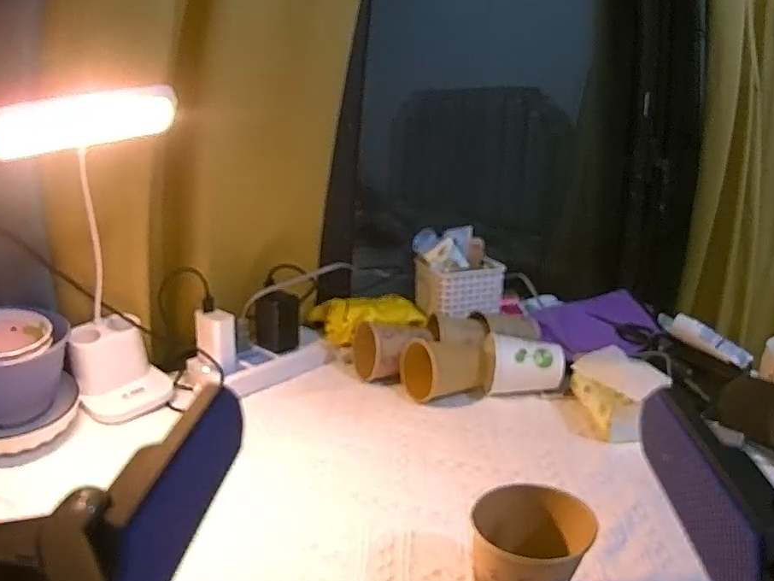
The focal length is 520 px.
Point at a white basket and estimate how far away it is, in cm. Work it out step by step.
Pixel: (463, 290)
Edges: (415, 287), (502, 287)
Apparent span = 502 − 415 = 87 px
Actual span ≈ 11.9 cm
Depth = focal length × actual span ÷ apparent span = 520 × 11.9 ÷ 87 = 71.1 cm
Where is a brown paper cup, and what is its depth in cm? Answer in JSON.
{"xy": [534, 533], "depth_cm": 29.7}
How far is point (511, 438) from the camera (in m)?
0.497
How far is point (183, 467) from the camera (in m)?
0.092
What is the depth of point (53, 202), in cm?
41.7
